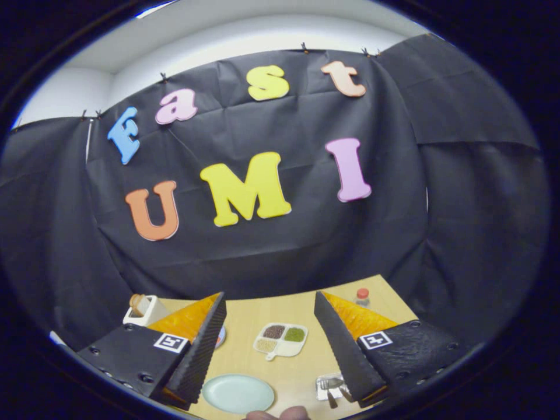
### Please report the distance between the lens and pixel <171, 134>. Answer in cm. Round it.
Roughly 71 centimeters

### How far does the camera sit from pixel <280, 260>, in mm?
Roughly 804 millimeters

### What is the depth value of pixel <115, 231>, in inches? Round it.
Roughly 29 inches

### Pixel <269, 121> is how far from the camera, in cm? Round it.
Roughly 71 centimeters

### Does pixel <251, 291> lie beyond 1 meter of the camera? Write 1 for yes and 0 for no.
0

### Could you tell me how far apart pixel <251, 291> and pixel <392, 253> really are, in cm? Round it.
Roughly 75 centimeters

